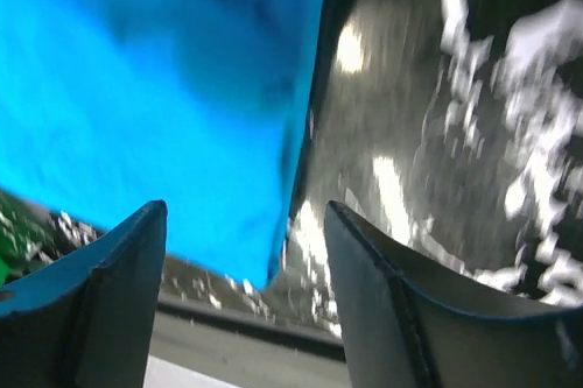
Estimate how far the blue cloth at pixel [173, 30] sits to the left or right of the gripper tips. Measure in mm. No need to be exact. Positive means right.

-24

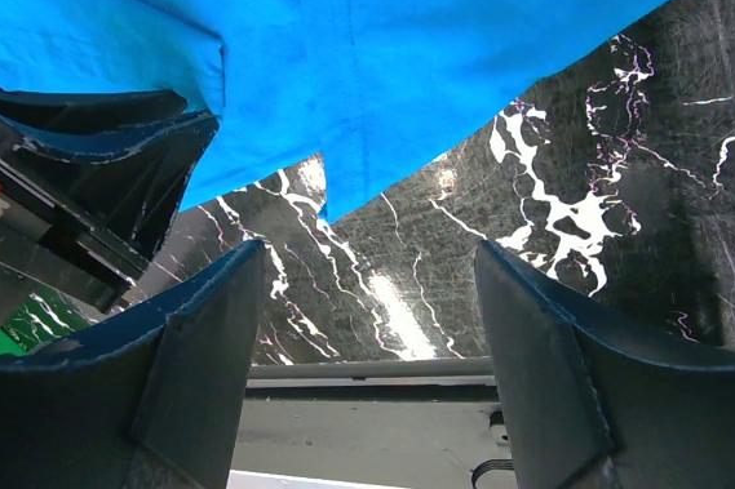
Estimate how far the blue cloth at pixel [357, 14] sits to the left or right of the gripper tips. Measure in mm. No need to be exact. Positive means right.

-5

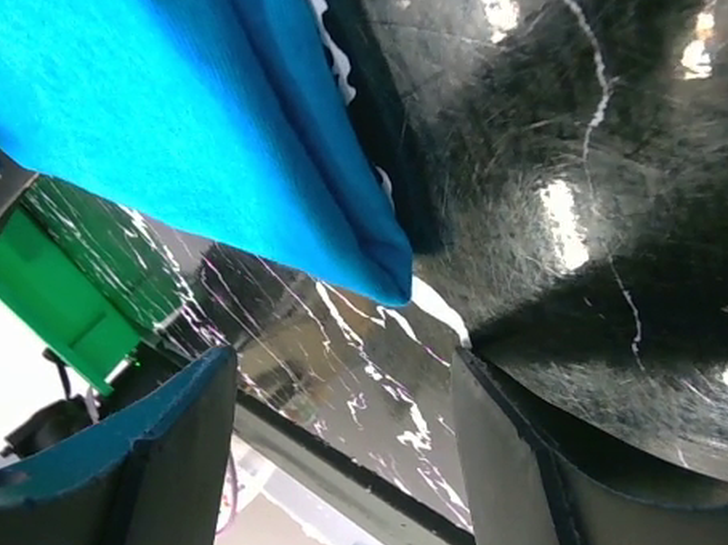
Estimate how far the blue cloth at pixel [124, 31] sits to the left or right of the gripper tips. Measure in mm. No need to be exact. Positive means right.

-39

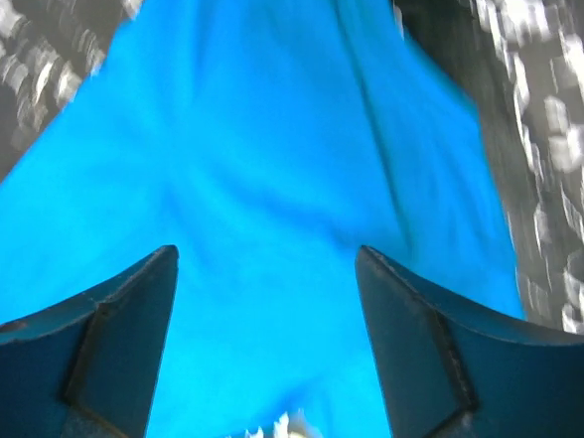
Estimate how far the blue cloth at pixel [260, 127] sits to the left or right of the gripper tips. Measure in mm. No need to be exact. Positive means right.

-4

